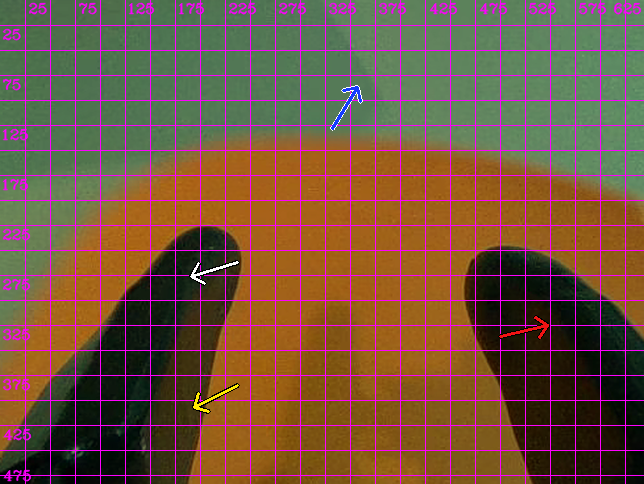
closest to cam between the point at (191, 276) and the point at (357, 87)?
The point at (191, 276).

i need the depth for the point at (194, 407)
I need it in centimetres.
7.8 centimeters.

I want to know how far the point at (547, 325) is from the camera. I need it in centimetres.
7.8 centimeters.

